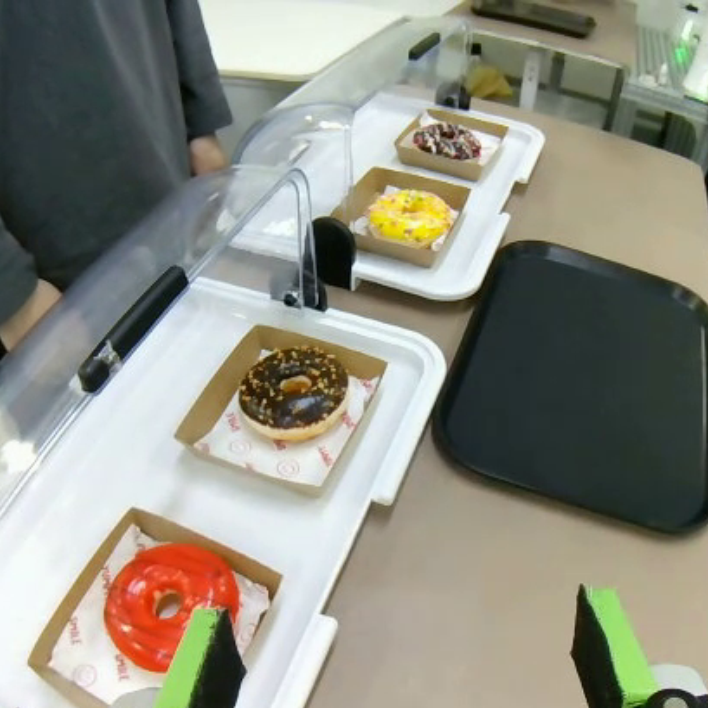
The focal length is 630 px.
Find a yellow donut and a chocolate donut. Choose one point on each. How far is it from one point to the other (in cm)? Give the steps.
Yellow donut: pixel (414, 217), depth ≈ 67.4 cm
Chocolate donut: pixel (442, 139), depth ≈ 79.1 cm
Offset across the image ≈ 16.4 cm
Depth offset = 79.1 − 67.4 = 11.7 cm
Distance = √(offset across the image² + depth offset²) = √(16.4² + 11.7²) = 20.1 cm
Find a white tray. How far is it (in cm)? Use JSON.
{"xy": [118, 459], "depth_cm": 49.9}
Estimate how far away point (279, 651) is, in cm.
40.1
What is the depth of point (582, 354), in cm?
60.1
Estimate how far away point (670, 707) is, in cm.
9.9
